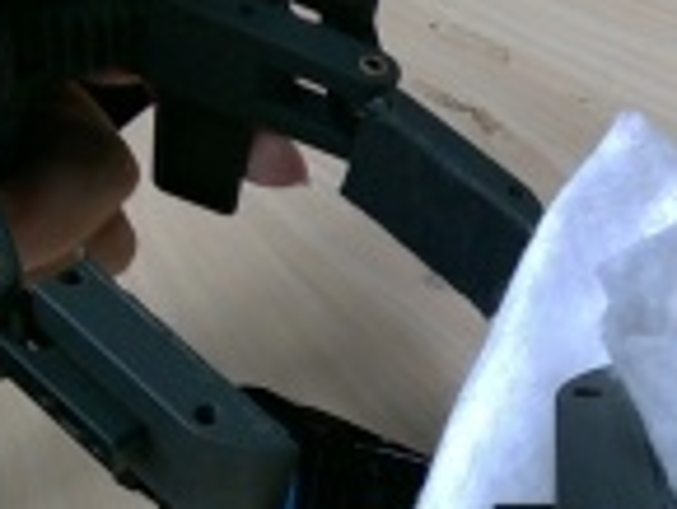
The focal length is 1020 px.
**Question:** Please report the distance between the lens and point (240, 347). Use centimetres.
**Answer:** ~30.7cm

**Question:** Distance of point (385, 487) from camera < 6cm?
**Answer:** nope

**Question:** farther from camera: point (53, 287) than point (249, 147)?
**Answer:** nope

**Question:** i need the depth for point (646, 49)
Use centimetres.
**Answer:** ~29.7cm

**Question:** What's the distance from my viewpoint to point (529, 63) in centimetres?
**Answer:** ~32.7cm

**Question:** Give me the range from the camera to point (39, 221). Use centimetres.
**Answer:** ~20.3cm

